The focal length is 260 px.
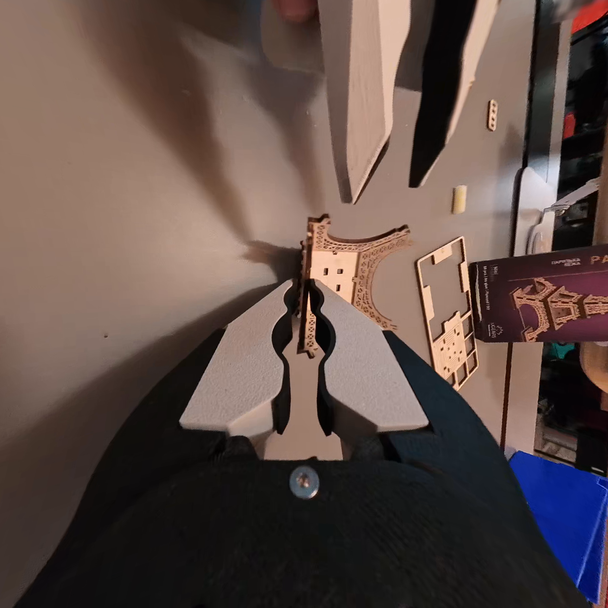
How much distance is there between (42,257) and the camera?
0.097 meters

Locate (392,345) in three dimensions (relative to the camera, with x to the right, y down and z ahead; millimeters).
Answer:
(30, 14, 87)

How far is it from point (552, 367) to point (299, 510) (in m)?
2.084

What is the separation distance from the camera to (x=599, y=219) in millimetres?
268

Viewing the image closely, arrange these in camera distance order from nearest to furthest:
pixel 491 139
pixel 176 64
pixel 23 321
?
1. pixel 23 321
2. pixel 176 64
3. pixel 491 139

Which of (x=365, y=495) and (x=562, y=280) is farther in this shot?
(x=562, y=280)

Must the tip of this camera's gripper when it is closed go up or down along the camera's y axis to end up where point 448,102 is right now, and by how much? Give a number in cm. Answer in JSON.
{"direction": "up", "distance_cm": 6.9}

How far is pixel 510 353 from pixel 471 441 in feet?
1.403

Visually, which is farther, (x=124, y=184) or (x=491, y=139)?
(x=491, y=139)

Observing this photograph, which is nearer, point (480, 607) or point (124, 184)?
point (480, 607)

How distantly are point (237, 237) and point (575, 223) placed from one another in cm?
229.0

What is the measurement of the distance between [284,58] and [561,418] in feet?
7.339

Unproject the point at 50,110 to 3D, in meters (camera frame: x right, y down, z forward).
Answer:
(-0.094, -0.072, 0.095)

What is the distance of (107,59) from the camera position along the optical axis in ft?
0.338

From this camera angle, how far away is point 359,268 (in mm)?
164

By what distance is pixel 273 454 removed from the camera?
0.162 m

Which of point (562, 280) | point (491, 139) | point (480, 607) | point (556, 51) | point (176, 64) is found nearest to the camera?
point (480, 607)

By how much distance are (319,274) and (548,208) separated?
1.514ft

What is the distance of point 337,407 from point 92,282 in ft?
0.359

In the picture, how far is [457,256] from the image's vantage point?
0.901ft

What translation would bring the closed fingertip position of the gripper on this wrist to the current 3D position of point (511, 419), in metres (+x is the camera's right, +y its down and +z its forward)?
(0.332, 0.200, 0.256)

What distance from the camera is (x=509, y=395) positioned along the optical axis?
15.64 inches

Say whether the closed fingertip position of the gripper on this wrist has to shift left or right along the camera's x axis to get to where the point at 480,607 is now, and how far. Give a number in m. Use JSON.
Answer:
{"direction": "right", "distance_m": 0.025}

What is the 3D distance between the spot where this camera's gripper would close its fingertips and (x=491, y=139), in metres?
0.318

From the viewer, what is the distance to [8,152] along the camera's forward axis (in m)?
0.090

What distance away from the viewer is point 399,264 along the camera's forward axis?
0.220 meters

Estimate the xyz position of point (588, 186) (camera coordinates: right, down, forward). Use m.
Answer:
(0.348, -0.144, 0.311)
